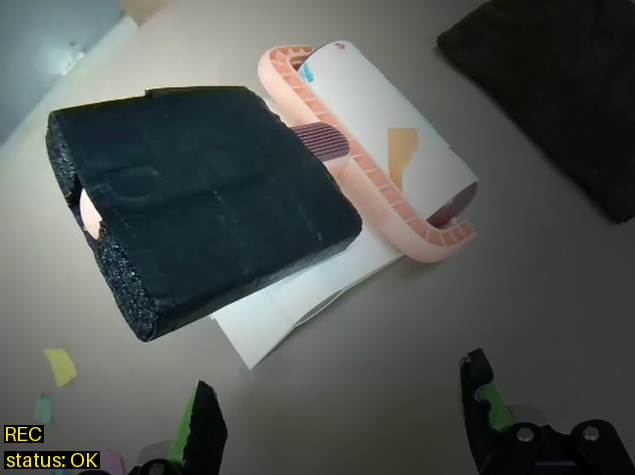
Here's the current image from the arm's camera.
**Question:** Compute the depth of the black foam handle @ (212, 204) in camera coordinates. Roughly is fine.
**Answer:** 12 cm

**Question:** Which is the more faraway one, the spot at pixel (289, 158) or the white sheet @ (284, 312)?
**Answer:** the white sheet @ (284, 312)

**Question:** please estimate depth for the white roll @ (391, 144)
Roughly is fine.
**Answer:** 19 cm

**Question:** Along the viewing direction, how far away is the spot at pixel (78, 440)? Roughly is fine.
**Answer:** 24 cm

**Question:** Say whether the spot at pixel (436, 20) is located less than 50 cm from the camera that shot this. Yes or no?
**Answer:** yes

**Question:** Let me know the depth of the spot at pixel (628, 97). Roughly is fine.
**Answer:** 22 cm

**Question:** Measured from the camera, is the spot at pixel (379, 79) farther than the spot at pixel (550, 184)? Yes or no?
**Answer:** no

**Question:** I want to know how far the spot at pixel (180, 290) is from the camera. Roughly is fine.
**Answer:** 10 cm

